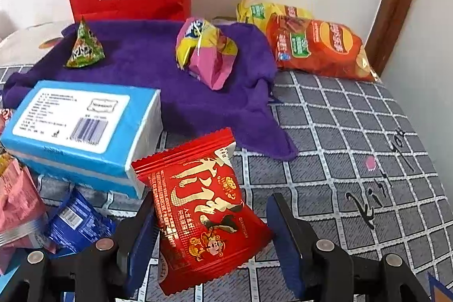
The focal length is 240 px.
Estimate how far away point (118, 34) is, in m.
0.380
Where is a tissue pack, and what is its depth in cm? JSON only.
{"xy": [84, 128], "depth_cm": 18.3}
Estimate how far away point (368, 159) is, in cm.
25.3
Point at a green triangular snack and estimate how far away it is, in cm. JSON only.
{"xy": [85, 47], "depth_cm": 31.3}
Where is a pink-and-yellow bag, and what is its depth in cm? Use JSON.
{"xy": [206, 53], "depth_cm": 29.5}
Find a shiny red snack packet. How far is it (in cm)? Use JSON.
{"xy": [206, 211], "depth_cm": 9.9}
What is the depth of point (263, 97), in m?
0.259
